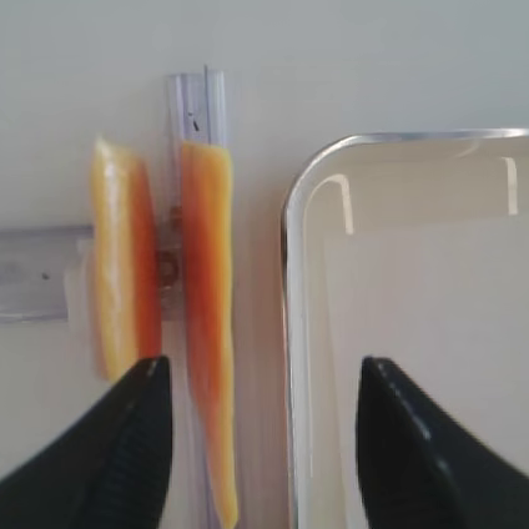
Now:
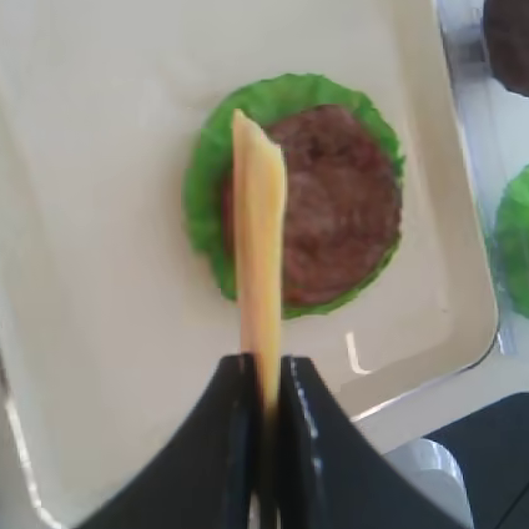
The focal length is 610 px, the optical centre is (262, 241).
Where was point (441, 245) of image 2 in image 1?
out of view
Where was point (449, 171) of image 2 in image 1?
out of view
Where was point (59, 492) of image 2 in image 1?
out of view
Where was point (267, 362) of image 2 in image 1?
moved
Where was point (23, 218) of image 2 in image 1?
out of view
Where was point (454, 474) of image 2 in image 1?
out of view
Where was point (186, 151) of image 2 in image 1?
out of view
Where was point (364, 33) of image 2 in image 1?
out of view
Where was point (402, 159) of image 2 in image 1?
out of view
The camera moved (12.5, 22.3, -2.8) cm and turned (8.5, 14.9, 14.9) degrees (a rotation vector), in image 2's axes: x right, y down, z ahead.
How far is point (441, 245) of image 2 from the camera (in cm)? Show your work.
Match in image 1: out of view, so can't triangulate
Depth by eye: about 35.2 cm
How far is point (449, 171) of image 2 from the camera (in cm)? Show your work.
Match in image 1: out of view, so can't triangulate
Depth by eye: about 34.0 cm
